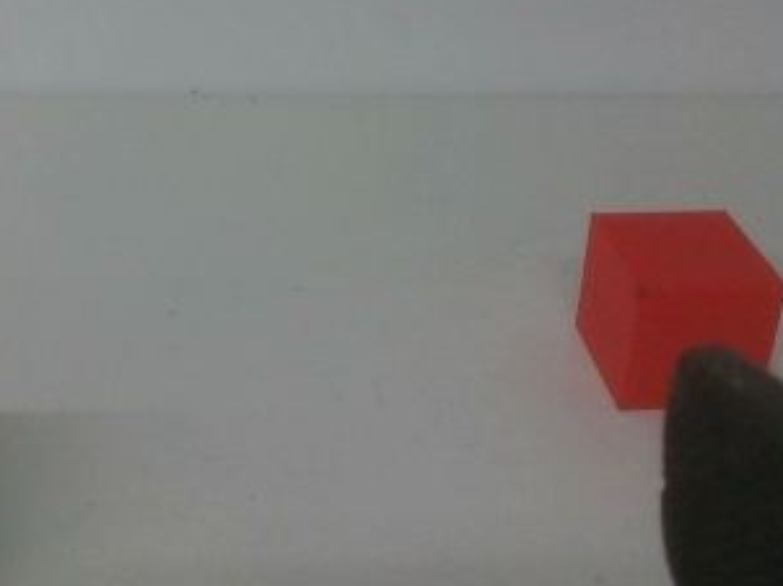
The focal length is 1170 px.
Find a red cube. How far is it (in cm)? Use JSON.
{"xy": [677, 307], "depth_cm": 40.1}
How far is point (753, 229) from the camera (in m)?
0.54
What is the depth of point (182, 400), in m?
0.42
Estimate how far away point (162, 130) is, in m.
0.63
